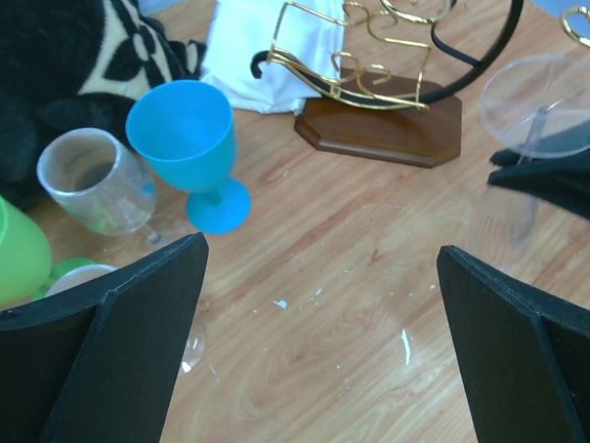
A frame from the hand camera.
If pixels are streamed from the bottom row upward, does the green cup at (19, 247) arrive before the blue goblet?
yes

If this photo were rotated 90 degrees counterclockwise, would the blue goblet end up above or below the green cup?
above

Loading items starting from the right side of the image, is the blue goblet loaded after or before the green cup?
before

